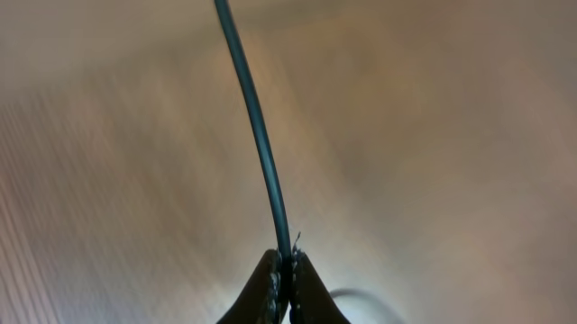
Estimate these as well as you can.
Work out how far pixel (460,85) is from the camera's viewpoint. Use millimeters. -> 393 millimeters
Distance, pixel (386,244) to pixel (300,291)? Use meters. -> 0.273 meters
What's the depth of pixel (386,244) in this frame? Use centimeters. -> 31.3 centimeters
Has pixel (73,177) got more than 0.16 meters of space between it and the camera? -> yes
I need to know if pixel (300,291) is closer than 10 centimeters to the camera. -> yes
